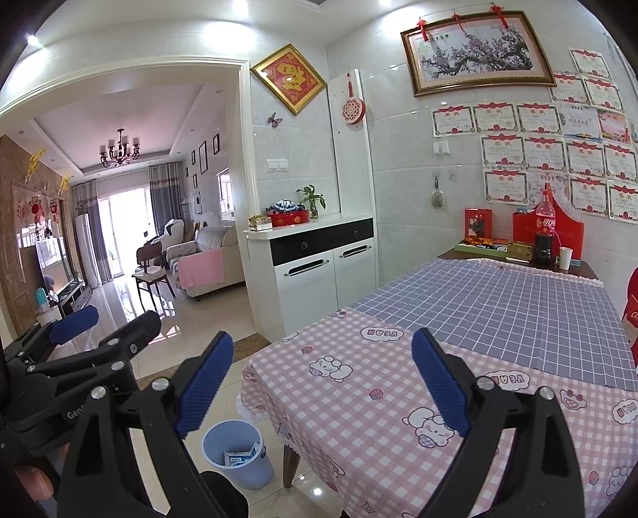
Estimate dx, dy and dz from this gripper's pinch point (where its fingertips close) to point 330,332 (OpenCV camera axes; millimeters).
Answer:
(20, 116, 430)

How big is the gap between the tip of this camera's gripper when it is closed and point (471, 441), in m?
0.093

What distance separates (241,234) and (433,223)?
51.85 inches

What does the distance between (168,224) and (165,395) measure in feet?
19.467

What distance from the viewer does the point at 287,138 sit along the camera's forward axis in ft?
5.200

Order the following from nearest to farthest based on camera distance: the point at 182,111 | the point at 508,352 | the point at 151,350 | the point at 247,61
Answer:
1. the point at 508,352
2. the point at 247,61
3. the point at 151,350
4. the point at 182,111

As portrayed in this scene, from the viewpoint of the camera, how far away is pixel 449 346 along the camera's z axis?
44.1 centimetres

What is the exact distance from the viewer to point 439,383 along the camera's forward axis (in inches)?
3.37

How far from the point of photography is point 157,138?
328.6 cm

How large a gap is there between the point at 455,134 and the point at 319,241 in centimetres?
109.5

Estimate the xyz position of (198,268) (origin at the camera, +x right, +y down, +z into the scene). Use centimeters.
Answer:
(-144.2, 2.2, 263.5)

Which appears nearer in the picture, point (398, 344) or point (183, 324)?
point (398, 344)

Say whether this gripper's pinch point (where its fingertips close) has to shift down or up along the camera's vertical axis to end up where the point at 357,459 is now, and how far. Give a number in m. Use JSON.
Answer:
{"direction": "down", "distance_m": 0.211}

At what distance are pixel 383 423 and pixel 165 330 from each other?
244.7 centimetres

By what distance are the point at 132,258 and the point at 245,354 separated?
4.965 meters

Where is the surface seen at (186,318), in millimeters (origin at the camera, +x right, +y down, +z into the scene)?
(-1442, 552, 2307)

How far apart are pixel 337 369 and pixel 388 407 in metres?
0.133

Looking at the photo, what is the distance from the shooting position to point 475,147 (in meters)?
1.101

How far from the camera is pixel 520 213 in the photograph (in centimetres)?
89.6

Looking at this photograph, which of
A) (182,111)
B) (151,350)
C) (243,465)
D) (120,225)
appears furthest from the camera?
(120,225)

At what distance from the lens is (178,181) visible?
5147 mm

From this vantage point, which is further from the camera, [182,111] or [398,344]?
[182,111]

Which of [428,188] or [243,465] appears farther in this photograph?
[428,188]

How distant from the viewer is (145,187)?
458.9 centimetres

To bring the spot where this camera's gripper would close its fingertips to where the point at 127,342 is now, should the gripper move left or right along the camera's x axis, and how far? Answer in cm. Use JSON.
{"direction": "left", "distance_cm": 10.8}

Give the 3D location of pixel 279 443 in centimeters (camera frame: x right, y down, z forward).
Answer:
(-19.7, 82.6, 92.3)

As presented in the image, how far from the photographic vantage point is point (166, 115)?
2572 mm
